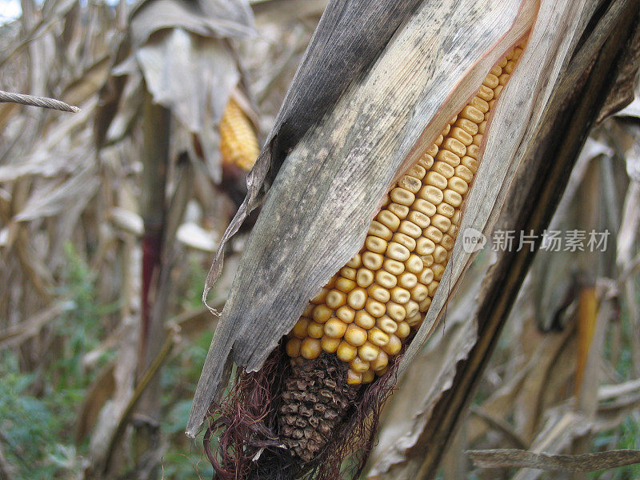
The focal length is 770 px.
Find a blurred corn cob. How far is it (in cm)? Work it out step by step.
Location: (238, 138)
Edges: (230, 98), (246, 170)
Size in pixels = √((246 − 230)² + (170 − 98)²) = 74 px
Actual size ≈ 7.0 cm
Depth = focal length × actual size ÷ size in pixels = 770 × 7.0 ÷ 74 = 72.8 cm
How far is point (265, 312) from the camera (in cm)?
43.2
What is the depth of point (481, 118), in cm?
46.2
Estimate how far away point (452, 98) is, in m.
0.45
